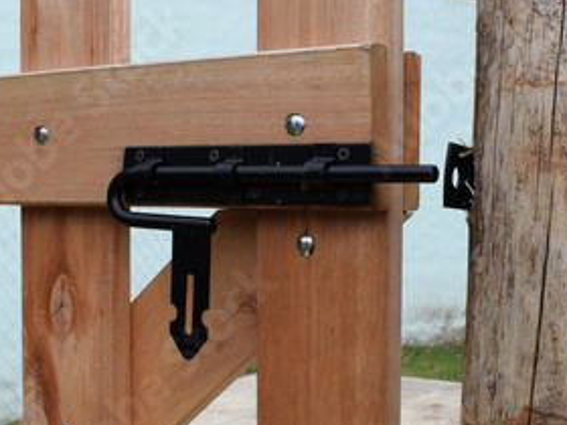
**What's the depth to the fence picket at (353, 249) (mm)? Roughly is fine. Number only.**
953

**If I drew a straight line from the fence picket at (353, 249) to the black metal latch at (237, 189), how long would it be (mm)? Roughly is fine. Number only.**
88

**Checking: how far is the black metal latch at (237, 189) from my camera right now (mm)? Roughly is fine. Number only.**
973

